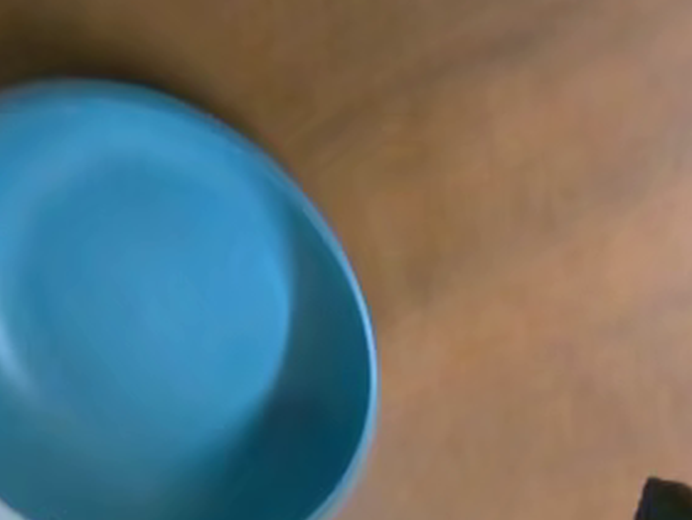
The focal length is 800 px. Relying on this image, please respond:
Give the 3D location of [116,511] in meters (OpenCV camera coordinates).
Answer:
(-0.104, 0.114, 0.353)

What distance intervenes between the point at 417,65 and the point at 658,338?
134mm

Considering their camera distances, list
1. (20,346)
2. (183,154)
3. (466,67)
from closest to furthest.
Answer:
(466,67), (183,154), (20,346)

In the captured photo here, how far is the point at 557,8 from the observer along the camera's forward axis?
282 millimetres

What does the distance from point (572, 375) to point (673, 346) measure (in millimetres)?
37

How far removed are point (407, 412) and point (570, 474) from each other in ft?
0.221

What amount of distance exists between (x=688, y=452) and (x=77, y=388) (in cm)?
25.5

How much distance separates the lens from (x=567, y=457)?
337 millimetres

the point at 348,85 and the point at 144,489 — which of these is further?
the point at 144,489

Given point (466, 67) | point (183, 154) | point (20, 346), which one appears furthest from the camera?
point (20, 346)

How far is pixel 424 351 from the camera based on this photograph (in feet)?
1.091

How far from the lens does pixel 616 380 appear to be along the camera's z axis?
32.3 cm

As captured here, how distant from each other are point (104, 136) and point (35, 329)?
10.0 cm

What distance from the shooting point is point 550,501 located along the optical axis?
1.134 ft

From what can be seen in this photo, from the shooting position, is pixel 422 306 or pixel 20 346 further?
pixel 20 346

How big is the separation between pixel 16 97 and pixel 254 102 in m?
0.107

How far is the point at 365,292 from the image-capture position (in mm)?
328

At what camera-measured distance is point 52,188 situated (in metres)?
0.330

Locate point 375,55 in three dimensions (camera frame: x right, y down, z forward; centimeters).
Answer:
(1.0, -7.5, 29.6)

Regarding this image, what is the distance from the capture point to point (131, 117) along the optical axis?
0.314 m

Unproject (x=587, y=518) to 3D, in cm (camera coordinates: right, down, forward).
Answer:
(9.5, 10.5, 34.5)

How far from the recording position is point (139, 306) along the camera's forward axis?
34.5 centimetres
